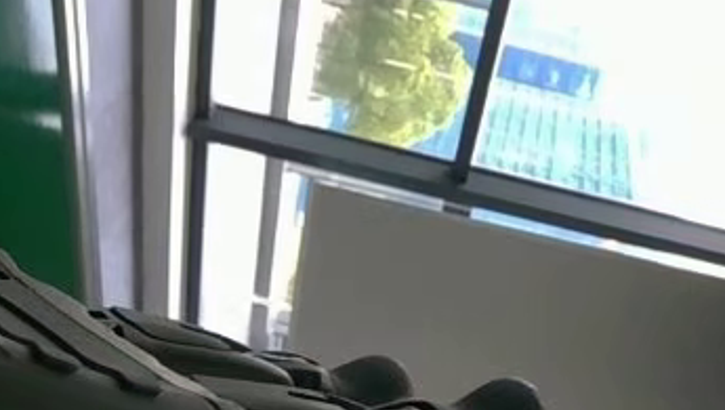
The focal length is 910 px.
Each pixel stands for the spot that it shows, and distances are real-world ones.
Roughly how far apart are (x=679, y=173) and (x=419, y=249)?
723 millimetres

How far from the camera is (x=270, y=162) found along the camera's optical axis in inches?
96.18

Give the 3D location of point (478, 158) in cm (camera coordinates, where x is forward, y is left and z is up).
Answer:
(237.4, -31.1, 12.2)

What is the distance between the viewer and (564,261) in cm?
237.7

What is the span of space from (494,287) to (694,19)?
882 mm

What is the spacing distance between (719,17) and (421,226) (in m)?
0.929

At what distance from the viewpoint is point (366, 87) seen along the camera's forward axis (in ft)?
7.711

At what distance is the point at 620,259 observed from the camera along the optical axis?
7.657ft

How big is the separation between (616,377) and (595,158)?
2.160ft

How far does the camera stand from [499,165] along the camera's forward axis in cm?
237.9

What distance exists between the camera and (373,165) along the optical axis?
237.5cm

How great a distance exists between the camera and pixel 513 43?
220.9cm

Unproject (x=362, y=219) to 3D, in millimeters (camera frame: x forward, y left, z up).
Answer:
(2460, -10, -39)

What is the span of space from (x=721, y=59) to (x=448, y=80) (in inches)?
26.76

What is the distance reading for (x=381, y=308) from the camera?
2574 mm

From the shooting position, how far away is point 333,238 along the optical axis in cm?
251.0

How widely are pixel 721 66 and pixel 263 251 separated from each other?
132.5cm

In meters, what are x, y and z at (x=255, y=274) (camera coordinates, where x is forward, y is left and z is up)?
(2.637, 0.290, -0.196)
